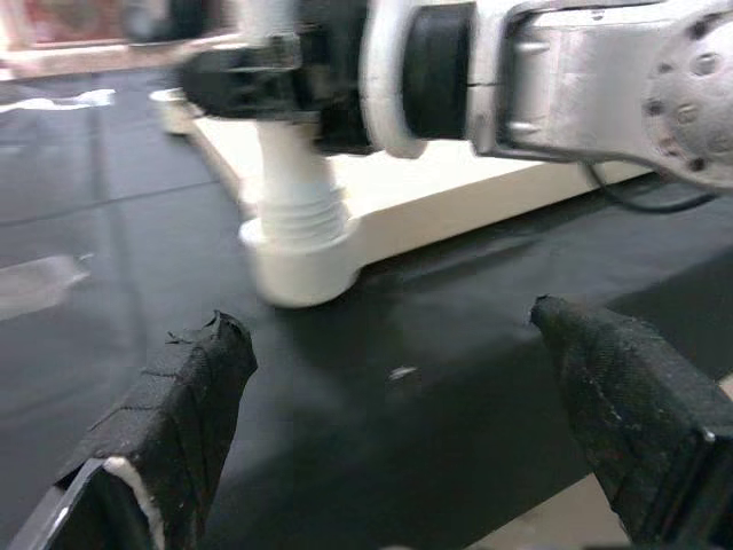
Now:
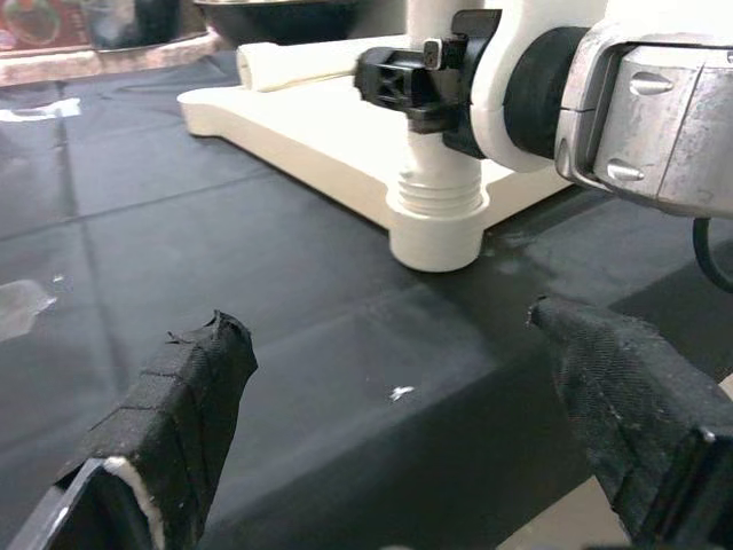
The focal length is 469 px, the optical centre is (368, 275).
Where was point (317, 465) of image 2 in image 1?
[317, 438]
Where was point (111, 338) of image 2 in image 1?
[133, 314]
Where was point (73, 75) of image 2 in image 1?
[107, 67]
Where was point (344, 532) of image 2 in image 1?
[339, 500]
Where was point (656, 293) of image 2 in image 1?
[656, 297]
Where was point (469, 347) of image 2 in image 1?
[467, 338]
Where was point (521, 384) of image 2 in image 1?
[516, 375]
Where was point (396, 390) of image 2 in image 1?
[395, 371]
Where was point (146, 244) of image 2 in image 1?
[168, 229]
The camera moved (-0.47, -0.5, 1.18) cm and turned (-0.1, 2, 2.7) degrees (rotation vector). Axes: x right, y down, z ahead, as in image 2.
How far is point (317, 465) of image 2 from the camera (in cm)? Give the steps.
Match in image 1: (317, 438)
Lens distortion: small
Corrected for the turn = (317, 438) rotated by (0.1, -2, -2.7) degrees = (308, 440)
Shift in y = 440 - 465 = -25 px
Pixels from centre = 440 - 275 = 165 px
Depth = (focal length × move down - pixels from centre × move ahead) / shift = (469 × (-0.5) - 165 × 1.18) / (-25) = (-234.5 - 194.7) / (-25) = -429.2 / (-25) = 17.2 cm
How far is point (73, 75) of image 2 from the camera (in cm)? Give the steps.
Match in image 1: (107, 67)
Lens distortion: small
Corrected for the turn = (107, 67) rotated by (0.1, -2, -2.7) degrees = (75, 75)
Shift in x = 75 - 73 = 2 px, too small to triangulate
Depth ≈ 97.8 cm
